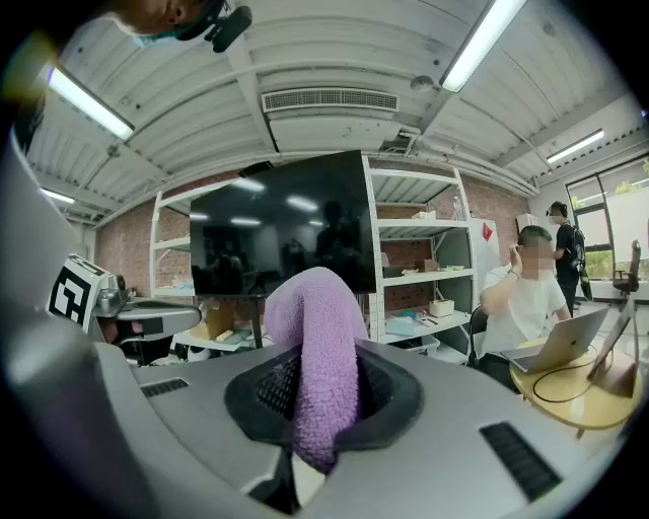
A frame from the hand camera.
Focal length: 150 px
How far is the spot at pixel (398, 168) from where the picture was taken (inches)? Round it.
The depth is 73in.
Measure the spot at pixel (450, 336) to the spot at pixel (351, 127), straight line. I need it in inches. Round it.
About 103in, straight-line.
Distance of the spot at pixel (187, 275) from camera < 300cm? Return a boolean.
True
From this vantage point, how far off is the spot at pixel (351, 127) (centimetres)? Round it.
The spot at pixel (351, 127) sits about 134cm away.
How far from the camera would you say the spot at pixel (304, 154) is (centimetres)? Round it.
165cm from the camera.
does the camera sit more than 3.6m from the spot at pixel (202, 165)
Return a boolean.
False
